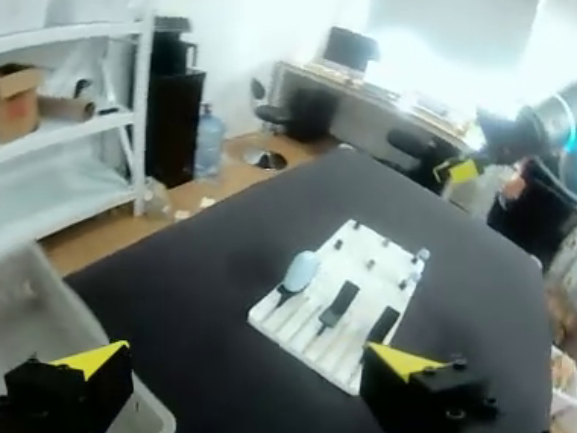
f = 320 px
From the camera, how far is the case at column 302, row 271 in cm? Answer: 36.8 cm
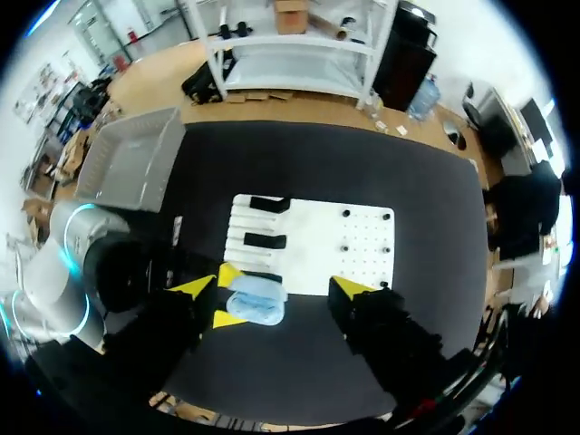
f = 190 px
From the camera, how far is the case at column 256, row 299 in cm? Answer: 15.0 cm
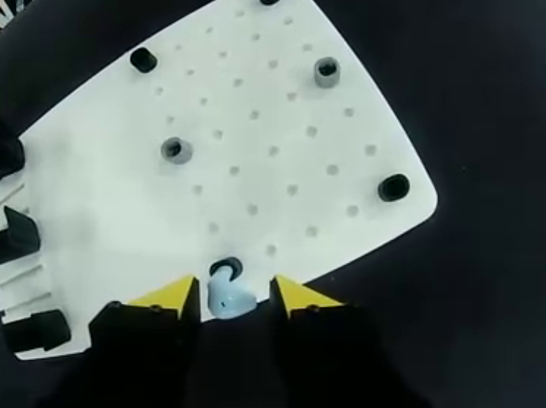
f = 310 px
From the camera, how far is the earbud at column 227, row 296 in cm? Answer: 10.6 cm
